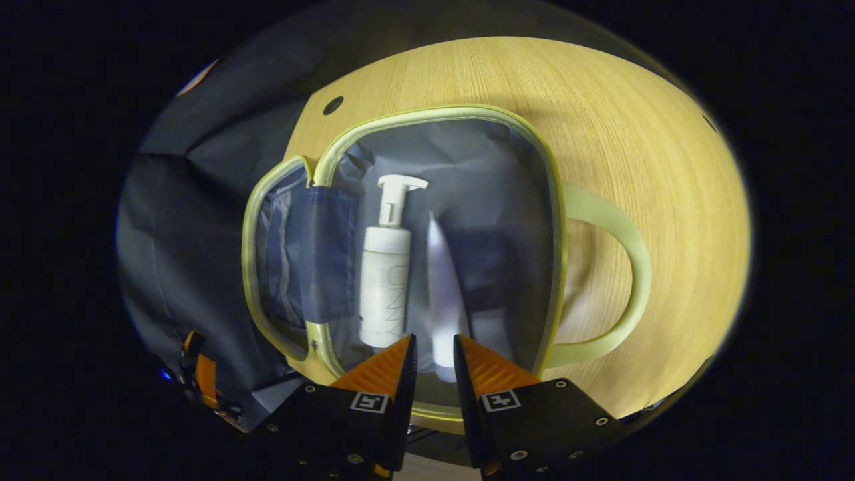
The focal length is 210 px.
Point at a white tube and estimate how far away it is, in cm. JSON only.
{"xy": [442, 293], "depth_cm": 16.8}
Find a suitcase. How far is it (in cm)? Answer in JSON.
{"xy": [467, 117], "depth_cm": 14.4}
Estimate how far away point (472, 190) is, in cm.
18.6
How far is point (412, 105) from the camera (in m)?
0.225
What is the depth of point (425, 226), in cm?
20.1
